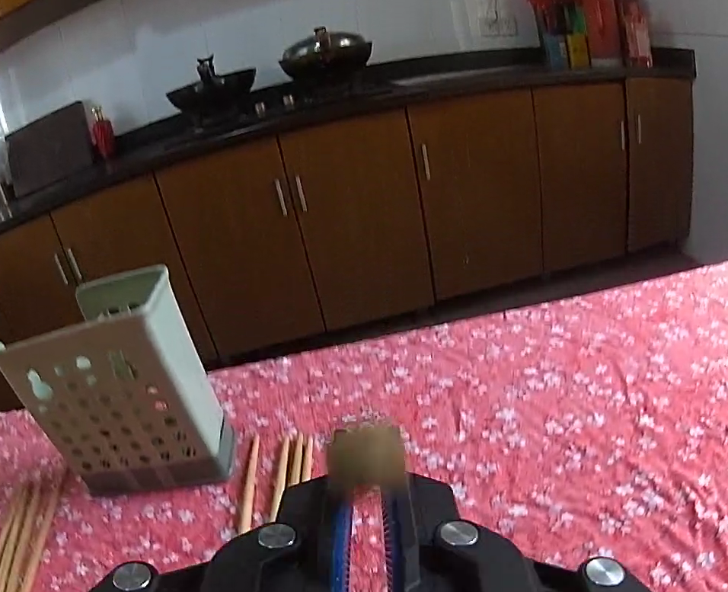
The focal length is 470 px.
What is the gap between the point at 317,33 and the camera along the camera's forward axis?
1.392m

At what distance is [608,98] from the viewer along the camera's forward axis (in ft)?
4.445

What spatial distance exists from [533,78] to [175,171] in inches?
44.50

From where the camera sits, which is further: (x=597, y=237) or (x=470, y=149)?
(x=597, y=237)

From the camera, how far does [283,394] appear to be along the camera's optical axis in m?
0.385

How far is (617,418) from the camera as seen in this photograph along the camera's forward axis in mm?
289

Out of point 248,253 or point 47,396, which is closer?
point 47,396

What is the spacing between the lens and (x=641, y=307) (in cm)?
40.2

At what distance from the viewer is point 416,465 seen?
29.2 cm

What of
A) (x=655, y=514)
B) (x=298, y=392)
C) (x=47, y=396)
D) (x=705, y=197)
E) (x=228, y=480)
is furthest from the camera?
(x=705, y=197)

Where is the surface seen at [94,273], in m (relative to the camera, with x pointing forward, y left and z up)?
(1.348, 0.874, 0.083)

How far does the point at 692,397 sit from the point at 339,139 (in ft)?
3.943

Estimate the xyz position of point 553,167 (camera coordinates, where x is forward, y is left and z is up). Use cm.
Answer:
(144.5, -63.1, 43.7)

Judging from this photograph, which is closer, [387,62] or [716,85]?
[716,85]

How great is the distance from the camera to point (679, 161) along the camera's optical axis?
4.889 ft

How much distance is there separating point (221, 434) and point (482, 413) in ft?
0.622

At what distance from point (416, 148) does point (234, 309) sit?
0.766 metres

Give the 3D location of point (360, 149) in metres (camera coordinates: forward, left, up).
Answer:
(1.339, 0.010, 0.430)

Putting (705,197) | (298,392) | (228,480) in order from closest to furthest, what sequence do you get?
(228,480), (298,392), (705,197)

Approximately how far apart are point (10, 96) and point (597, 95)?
234.5 centimetres

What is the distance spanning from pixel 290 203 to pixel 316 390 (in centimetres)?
107.0

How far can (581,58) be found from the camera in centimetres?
159.3

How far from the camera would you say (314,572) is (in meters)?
0.065
